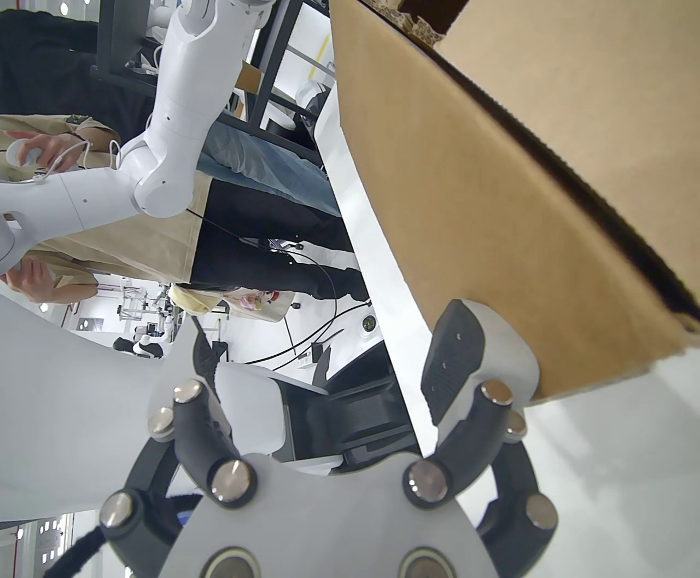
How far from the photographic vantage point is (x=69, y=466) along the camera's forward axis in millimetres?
273

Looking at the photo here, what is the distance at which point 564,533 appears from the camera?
0.160 meters

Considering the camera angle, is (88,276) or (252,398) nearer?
(252,398)

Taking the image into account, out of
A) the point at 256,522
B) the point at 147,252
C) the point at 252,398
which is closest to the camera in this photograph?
the point at 256,522

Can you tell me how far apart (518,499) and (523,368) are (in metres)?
0.033

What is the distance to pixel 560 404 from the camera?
0.172 m

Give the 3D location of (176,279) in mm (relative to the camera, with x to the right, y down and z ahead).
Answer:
(-505, -47, 811)

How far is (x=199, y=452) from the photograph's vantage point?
0.212 ft

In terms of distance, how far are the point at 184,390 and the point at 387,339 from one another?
27.2 cm

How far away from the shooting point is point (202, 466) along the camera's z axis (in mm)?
63

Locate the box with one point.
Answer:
[492,219]

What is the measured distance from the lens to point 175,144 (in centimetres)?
38.6

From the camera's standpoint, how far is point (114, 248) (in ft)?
2.226

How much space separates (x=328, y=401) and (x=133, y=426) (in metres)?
0.523

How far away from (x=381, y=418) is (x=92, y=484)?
24.26 inches

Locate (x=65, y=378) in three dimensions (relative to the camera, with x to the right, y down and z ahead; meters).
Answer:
(-0.313, 0.094, 0.289)

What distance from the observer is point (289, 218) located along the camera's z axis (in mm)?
944

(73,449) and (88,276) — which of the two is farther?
(88,276)
